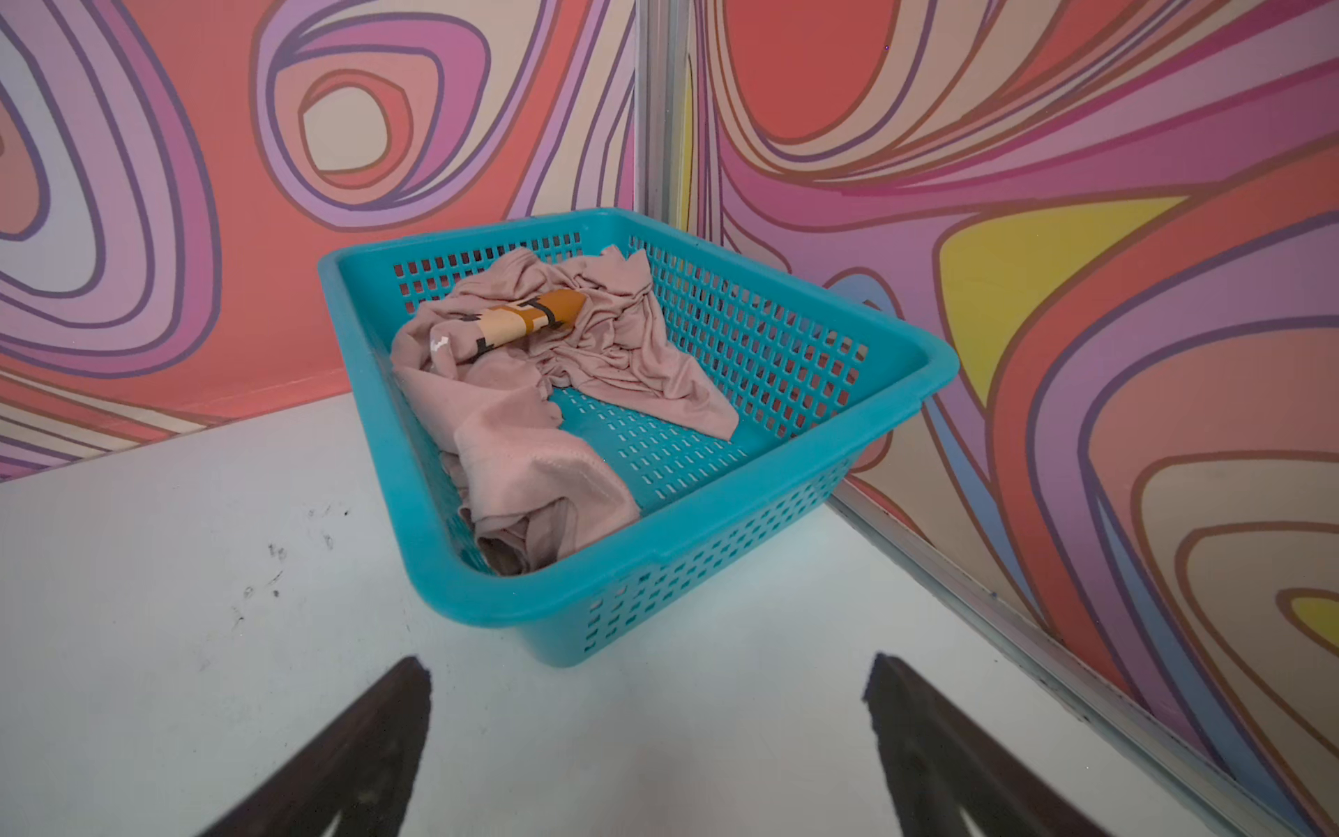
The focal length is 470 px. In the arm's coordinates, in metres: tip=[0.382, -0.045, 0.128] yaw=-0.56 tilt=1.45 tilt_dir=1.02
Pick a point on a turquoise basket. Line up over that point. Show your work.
Turquoise basket: at (935, 363)
Going straight down, the gripper lands: below the image
Gap right in the image ~ 0.138 m
Gap up in the image ~ 0.145 m
Image right, in the arm's axes = (cos(yaw), sin(yaw)) = (cos(-0.56), sin(-0.56)) = (0.847, -0.531)
Image up, in the arm's axes = (-sin(yaw), cos(yaw)) = (0.531, 0.847)
Move = gap right * image right + gap up * image up = 0.138 * (0.847, -0.531) + 0.145 * (0.531, 0.847) = (0.194, 0.050) m
Target = tip + move = (0.382, -0.045) + (0.194, 0.050) = (0.576, 0.005) m
Distance to move = sqrt(0.194**2 + 0.050**2) = 0.200 m
Lined up before moving (within 0.02 m)? 0.200 >= 0.02, so no
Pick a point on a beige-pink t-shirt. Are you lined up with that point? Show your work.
Beige-pink t-shirt: at (522, 405)
Going straight down, the gripper lands: below the image
Gap right in the image ~ -0.057 m
Gap up in the image ~ 0.136 m
Image right, in the arm's axes = (cos(yaw), sin(yaw)) = (cos(-0.56), sin(-0.56)) = (0.847, -0.531)
Image up, in the arm's axes = (-sin(yaw), cos(yaw)) = (0.531, 0.847)
Move = gap right * image right + gap up * image up = -0.057 * (0.847, -0.531) + 0.136 * (0.531, 0.847) = (0.024, 0.145) m
Target = tip + move = (0.382, -0.045) + (0.024, 0.145) = (0.406, 0.100) m
Distance to move = sqrt(0.024**2 + 0.145**2) = 0.147 m
Lined up (within 0.02 m)? 0.147 >= 0.02, so no
